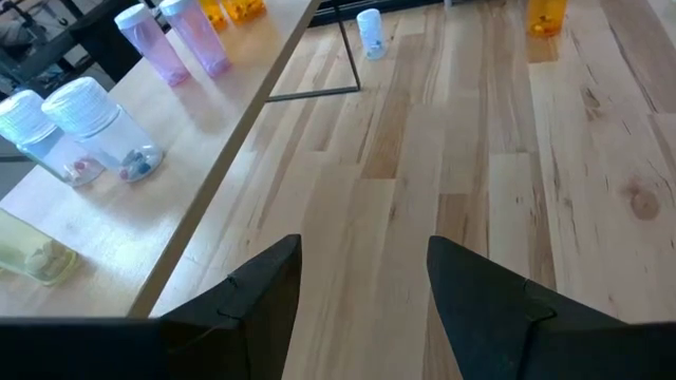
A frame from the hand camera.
The gripper is lined up with the white cap at (80, 107) once it moves 151 mm left and 36 mm up.
Moving straight along its axis, the tool tip reaches the level of the white cap at (80, 107) after 91 mm.
